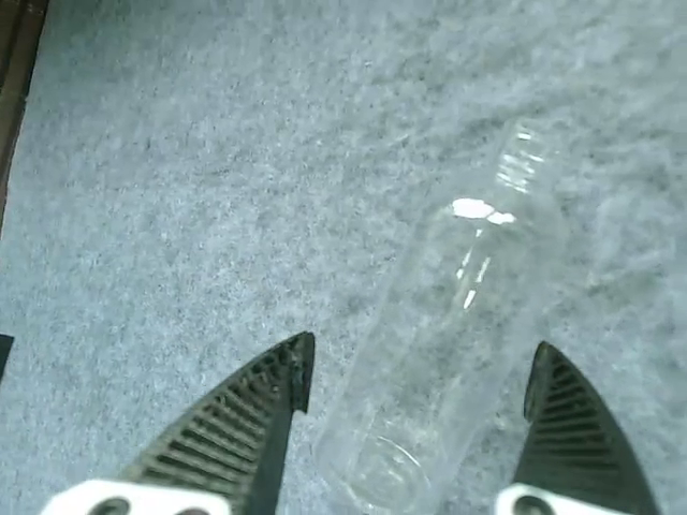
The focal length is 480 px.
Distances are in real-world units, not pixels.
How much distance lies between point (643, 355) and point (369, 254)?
93 millimetres

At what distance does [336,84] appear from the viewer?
206 mm

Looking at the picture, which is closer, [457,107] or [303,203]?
[457,107]

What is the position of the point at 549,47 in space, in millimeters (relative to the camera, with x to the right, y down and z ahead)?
(59, -65, 150)

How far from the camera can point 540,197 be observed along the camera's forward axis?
0.480ft

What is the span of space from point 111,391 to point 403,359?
0.680ft

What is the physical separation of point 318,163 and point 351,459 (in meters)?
0.117

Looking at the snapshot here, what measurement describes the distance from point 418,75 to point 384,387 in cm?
11.4

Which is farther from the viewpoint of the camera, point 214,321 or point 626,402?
point 214,321

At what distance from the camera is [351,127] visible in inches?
7.71

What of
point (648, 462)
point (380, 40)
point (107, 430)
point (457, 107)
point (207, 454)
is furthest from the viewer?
point (107, 430)

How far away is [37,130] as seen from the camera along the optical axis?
1.434ft

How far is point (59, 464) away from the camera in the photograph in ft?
1.048

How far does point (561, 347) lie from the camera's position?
0.136 metres

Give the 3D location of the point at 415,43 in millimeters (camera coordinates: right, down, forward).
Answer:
(22, -80, 181)

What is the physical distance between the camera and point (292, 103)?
22.3 cm

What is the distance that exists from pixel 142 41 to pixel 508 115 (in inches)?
11.05

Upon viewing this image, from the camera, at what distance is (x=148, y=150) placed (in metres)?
0.303

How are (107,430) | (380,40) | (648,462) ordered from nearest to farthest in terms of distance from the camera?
(648,462) < (380,40) < (107,430)

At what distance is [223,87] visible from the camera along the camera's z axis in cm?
26.1

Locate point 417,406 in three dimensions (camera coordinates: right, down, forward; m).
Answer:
(0.020, 0.049, 0.161)

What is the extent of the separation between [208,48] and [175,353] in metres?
0.170

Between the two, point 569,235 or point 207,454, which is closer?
point 207,454
